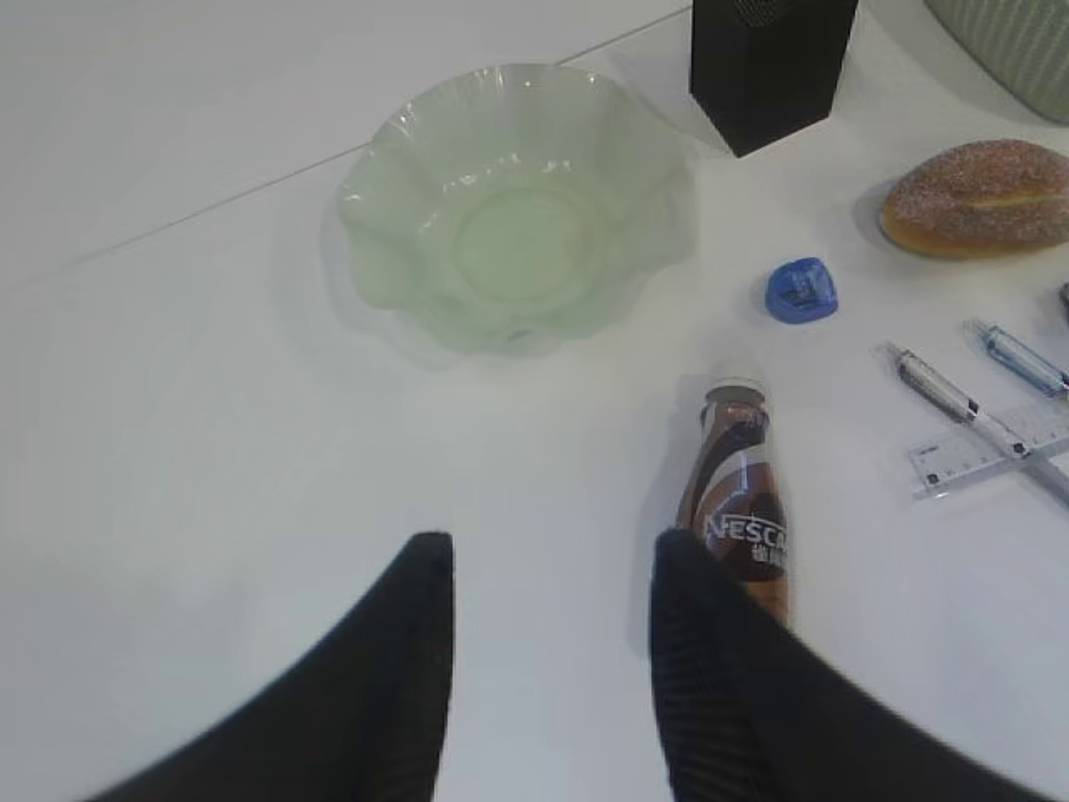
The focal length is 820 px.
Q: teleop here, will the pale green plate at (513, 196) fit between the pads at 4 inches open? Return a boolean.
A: false
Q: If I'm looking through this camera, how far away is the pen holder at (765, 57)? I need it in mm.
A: The depth is 494 millimetres.
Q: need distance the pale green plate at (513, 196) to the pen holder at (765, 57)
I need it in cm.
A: Roughly 18.5 centimetres in a straight line.
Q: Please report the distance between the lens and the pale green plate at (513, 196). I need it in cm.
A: Close to 57.7 centimetres.
